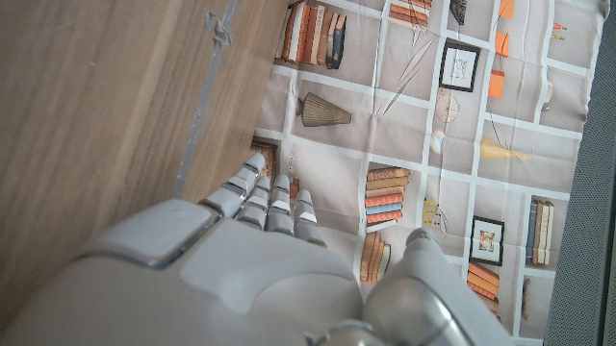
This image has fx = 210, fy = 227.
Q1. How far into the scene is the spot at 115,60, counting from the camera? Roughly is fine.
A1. 0.12 metres

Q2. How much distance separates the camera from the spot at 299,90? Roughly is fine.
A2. 0.51 metres

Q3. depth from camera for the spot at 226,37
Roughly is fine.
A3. 0.23 metres

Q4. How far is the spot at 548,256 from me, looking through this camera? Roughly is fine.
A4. 0.58 metres

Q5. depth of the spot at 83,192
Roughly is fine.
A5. 0.12 metres

